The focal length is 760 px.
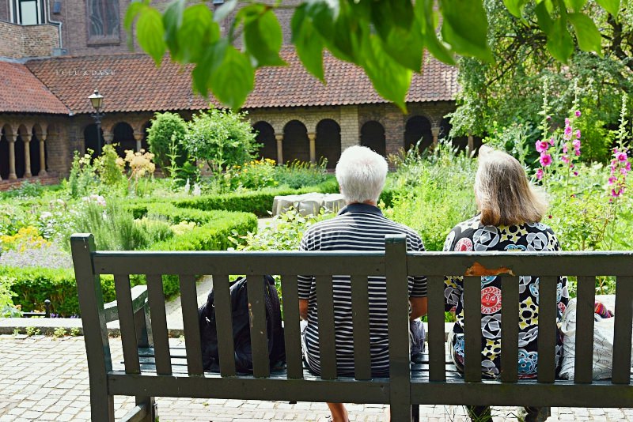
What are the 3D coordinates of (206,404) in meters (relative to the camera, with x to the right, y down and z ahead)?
(-0.58, 1.02, 4.00)

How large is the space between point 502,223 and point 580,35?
1539 mm

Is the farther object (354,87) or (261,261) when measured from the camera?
(354,87)

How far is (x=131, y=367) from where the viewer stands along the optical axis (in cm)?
294

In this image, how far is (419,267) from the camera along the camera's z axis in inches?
103

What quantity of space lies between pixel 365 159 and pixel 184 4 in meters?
2.09

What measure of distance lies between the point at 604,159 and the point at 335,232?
16.1m

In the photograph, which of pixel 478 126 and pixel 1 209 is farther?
pixel 478 126

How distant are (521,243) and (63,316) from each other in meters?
4.76

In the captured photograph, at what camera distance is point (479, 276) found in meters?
2.58

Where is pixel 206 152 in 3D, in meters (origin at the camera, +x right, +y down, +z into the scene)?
(-2.55, -1.36, 17.48)

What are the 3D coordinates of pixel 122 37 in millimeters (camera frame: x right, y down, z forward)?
(-8198, -7330, 31906)

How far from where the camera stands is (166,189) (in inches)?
639

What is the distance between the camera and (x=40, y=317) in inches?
257

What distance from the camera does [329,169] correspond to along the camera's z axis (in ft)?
82.8

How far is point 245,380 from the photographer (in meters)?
2.85

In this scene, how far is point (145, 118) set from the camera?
963 inches

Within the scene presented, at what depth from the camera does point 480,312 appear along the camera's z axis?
104 inches

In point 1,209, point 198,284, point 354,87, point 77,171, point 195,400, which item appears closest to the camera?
point 195,400

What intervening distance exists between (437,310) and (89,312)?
131cm

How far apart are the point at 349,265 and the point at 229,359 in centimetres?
62

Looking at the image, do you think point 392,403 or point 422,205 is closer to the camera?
point 392,403

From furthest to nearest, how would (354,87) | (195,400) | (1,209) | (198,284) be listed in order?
(354,87) > (1,209) > (198,284) > (195,400)
